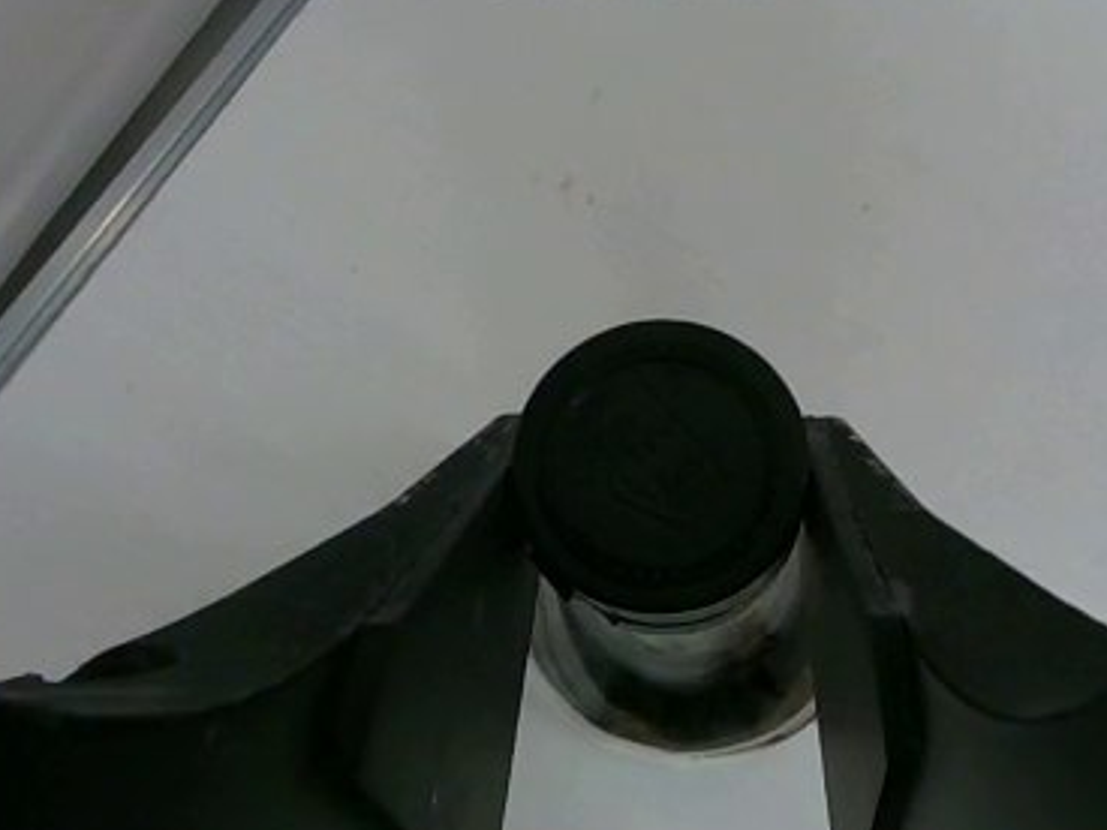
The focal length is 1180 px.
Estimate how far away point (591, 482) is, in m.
0.123
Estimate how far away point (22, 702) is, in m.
0.042
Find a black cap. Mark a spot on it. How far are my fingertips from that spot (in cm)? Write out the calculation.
Where the fingertips would meet: at (668, 445), depth ≈ 14.9 cm
Black cap: at (657, 446), depth ≈ 12.4 cm
Forward = object depth - fingertip depth = 12.4 - 14.9 = -2.5 cm
Right of the fingertips ≈ 0.0 cm
Down from the fingertips ≈ -0.3 cm
Total distance = √(forward² + right² + down²) = √((-2.5)² + 0.0² + (-0.3)²) = 2.5 cm
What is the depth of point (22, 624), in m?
0.360
